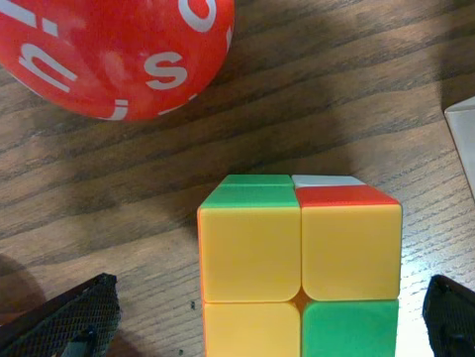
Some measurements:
<question>Tap the colour cube at (300,232) on its left side, camera view. Does the colour cube at (300,232) end up closer or farther, relative to the red toy at (120,59)?
A. closer
B. farther</question>
<answer>B</answer>
<question>For the shortest reach from an image edge to the red toy at (120,59), should the arm enter from the right or left edge?
A. left
B. right</question>
<answer>A</answer>
